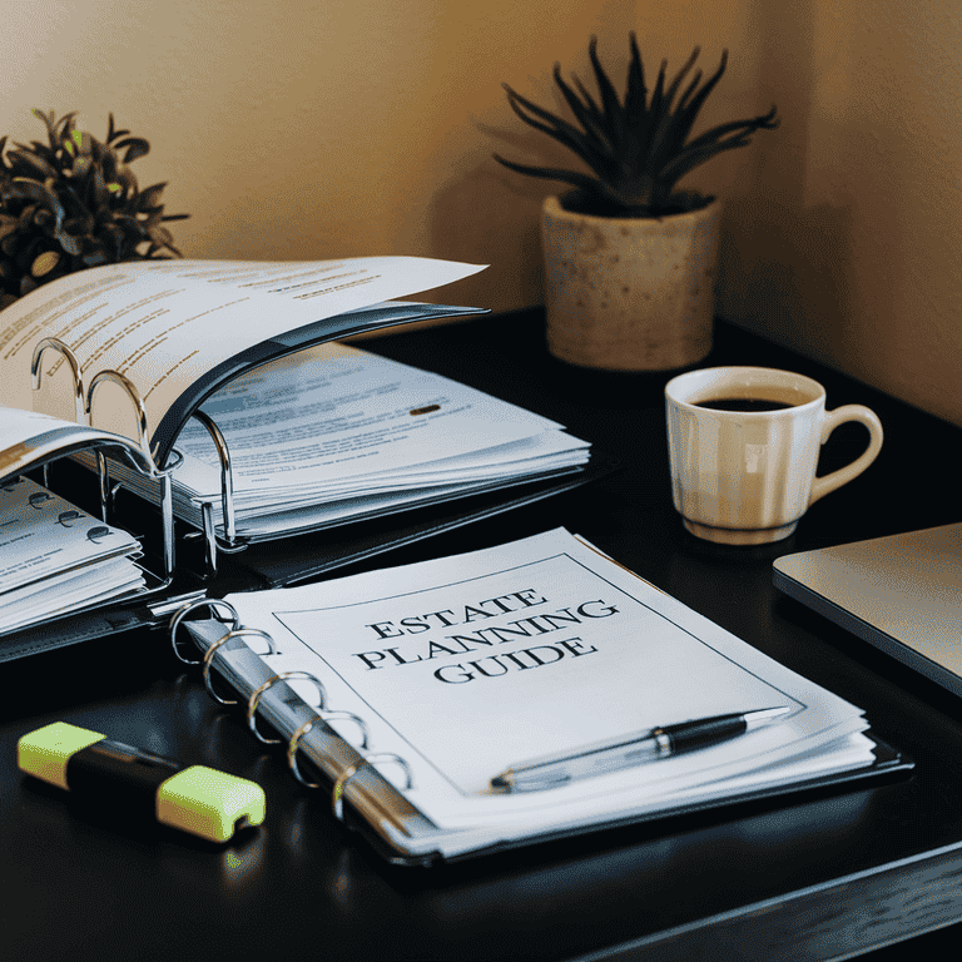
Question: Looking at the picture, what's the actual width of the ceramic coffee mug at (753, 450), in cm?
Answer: Close to 8.5 cm.

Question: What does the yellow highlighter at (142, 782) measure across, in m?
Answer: I'd estimate 0.022 m.

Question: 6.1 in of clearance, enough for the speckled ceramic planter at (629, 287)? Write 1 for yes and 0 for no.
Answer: 1

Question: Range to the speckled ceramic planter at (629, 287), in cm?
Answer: Roughly 107.8 cm.

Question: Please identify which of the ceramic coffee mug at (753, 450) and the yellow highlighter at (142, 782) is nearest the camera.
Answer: The yellow highlighter sits closer.

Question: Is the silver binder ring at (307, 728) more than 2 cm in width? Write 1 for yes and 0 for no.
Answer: 1

